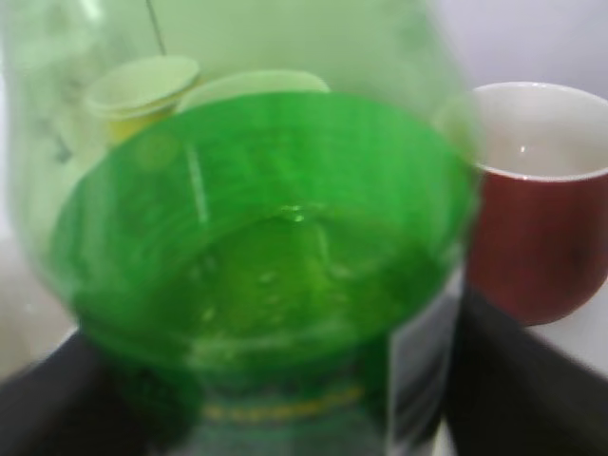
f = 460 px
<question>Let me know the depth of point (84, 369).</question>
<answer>The depth is 2.9 inches.</answer>
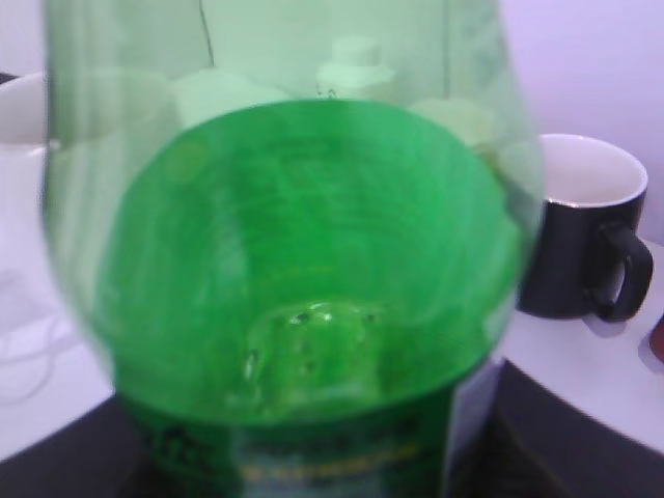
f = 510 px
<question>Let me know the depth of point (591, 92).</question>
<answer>The depth is 16.7 inches.</answer>
